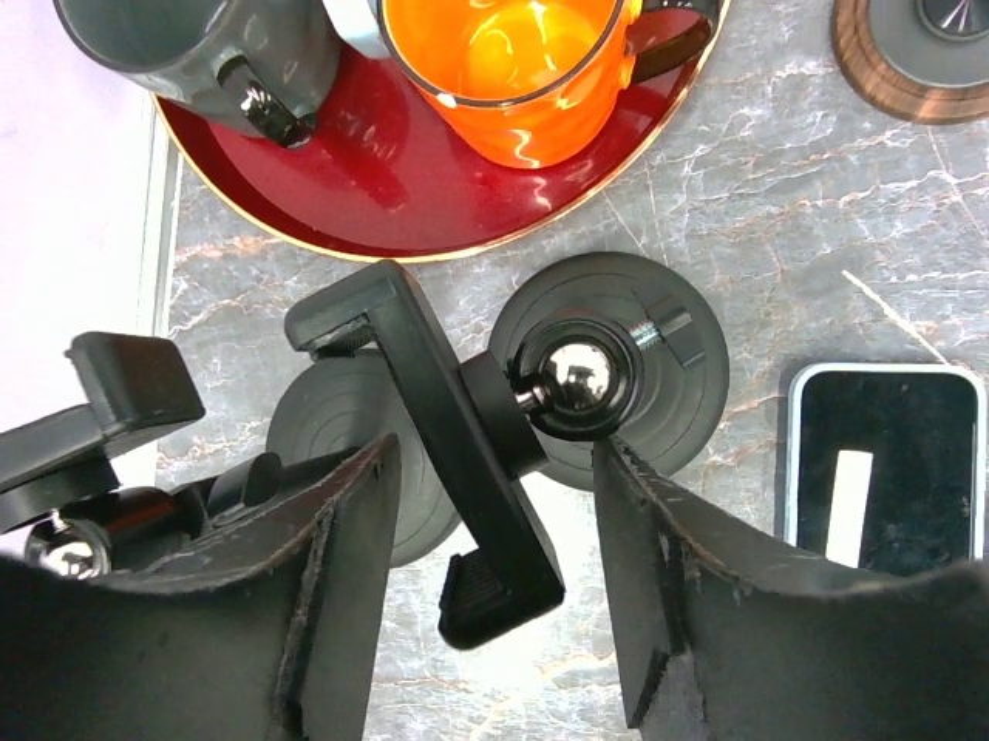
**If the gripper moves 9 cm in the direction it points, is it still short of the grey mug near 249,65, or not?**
yes

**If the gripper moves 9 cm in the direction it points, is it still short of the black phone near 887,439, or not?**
no

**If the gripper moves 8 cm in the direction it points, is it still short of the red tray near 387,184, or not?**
yes

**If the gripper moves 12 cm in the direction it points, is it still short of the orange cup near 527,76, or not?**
yes

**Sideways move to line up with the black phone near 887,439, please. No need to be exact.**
right by 7 in

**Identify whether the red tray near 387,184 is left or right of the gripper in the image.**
left

